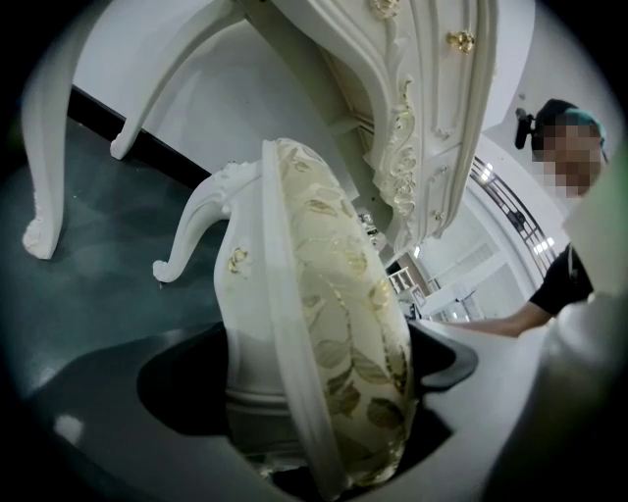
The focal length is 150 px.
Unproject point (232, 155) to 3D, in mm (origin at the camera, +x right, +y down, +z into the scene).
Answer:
(-310, -345, 430)

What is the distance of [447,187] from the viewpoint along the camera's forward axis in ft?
0.930

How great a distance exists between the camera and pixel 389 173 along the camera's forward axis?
20.8 cm

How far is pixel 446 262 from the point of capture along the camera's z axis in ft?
11.084

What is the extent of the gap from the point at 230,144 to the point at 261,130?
118 mm

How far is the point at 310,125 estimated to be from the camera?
0.420 metres

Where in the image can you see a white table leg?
[49, 147]

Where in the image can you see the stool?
(324, 363)

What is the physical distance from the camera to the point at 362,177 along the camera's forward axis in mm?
596

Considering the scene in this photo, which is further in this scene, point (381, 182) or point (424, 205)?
point (424, 205)

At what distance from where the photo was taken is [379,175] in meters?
0.221

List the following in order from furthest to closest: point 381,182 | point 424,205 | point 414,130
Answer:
point 424,205
point 381,182
point 414,130

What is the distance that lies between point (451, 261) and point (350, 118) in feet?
14.935

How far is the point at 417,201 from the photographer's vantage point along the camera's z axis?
0.295 metres

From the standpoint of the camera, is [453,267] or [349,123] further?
[453,267]

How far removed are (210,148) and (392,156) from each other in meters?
0.559

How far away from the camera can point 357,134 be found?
41.4 centimetres

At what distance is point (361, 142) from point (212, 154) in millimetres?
527

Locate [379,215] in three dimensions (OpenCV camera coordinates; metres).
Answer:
(0.302, -0.182, 0.699)
